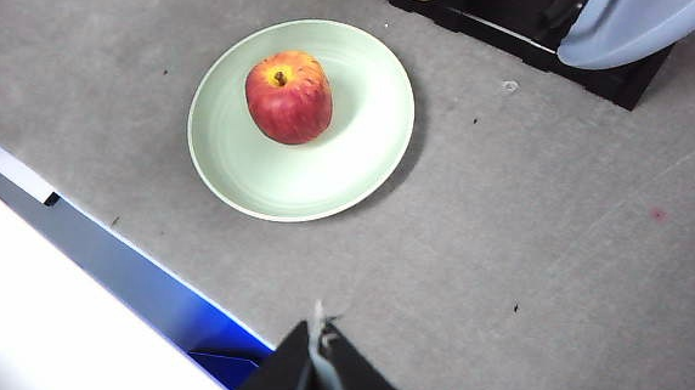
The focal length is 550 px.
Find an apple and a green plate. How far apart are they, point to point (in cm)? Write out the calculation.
Apple: at (289, 96), depth ≈ 42.9 cm
Green plate: at (368, 140), depth ≈ 47.5 cm
Difference across the image ≈ 7.1 cm
Depth difference = 47.5 - 42.9 = 4.6 cm
Distance = √(difference across the image² + depth difference²) = √(7.1² + 4.6²) = 8.5 cm
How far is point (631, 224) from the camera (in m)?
0.426
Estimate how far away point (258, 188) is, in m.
0.475
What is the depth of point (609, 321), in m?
0.405
